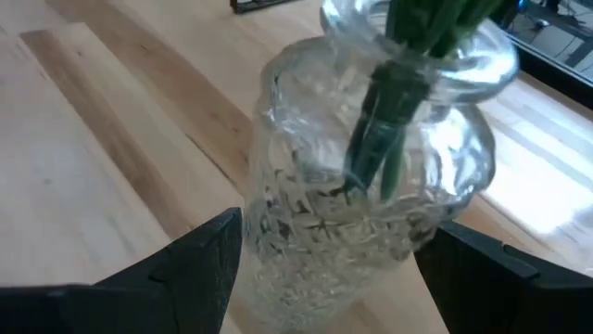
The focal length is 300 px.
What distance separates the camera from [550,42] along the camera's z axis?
8.066 ft

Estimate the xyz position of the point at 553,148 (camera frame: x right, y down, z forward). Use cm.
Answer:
(22.8, -1.6, 27.0)

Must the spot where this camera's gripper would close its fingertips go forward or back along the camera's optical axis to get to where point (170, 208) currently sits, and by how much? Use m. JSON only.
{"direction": "forward", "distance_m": 0.055}

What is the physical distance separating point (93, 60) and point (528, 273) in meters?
0.28

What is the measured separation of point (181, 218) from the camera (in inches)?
6.37

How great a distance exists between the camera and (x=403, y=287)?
0.16 m

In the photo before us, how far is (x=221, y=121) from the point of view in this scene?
211 millimetres

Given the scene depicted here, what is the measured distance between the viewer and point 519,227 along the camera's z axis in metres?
0.21

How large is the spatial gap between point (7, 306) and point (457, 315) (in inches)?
3.58

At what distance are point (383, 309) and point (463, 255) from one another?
0.09 metres

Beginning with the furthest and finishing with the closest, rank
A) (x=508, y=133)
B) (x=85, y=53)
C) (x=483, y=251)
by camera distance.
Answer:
(x=508, y=133), (x=85, y=53), (x=483, y=251)

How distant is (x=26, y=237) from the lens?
14.0 centimetres

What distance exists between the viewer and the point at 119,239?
148 mm

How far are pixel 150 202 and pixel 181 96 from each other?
0.09m

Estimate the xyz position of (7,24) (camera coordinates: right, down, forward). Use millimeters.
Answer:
(-225, -108, 227)

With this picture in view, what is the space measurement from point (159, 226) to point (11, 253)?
0.06m

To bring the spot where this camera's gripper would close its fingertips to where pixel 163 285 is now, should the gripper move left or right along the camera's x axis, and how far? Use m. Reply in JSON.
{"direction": "left", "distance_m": 0.037}

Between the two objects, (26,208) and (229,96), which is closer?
(26,208)

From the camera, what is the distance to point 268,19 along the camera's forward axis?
12.19 inches

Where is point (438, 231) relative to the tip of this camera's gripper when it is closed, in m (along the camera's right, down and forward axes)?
(0.028, 0.000, -0.023)

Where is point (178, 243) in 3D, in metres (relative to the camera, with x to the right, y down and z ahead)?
(-0.032, 0.020, 0.076)

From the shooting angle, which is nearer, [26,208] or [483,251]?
[483,251]

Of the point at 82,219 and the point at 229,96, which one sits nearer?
the point at 82,219

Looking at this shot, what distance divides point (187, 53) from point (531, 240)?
295 millimetres

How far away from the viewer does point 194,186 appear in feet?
0.57

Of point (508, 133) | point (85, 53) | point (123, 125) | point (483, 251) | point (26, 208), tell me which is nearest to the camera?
point (483, 251)

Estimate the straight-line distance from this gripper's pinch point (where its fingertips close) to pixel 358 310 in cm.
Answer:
7.1
